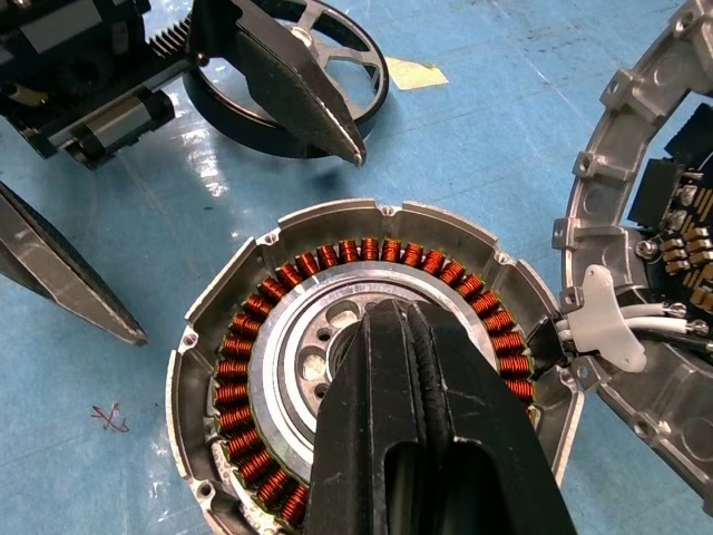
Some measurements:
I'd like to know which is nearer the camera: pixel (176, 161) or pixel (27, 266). pixel (27, 266)
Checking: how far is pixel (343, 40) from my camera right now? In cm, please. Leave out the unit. 20.5
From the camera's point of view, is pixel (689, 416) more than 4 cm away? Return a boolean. True
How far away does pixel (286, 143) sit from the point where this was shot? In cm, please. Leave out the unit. 16.5
